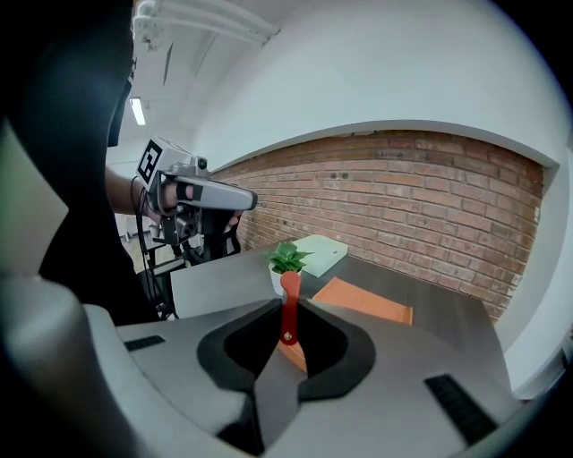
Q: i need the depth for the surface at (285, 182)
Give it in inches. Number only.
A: 41.4
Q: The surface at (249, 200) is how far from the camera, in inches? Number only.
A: 6.5
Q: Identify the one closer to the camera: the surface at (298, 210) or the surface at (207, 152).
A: surface at (298, 210)
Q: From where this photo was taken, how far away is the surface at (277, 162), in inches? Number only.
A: 42.5
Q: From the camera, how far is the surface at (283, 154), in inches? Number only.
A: 40.0
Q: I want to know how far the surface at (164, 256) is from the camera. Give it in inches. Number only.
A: 82.8
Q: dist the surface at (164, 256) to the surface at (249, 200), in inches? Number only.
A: 122.7
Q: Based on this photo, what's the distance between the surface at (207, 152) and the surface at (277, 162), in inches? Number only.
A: 76.7
